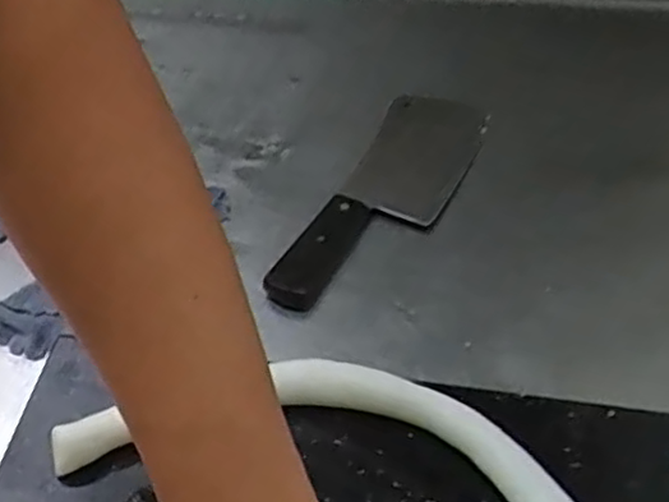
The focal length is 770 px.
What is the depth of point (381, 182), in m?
0.626
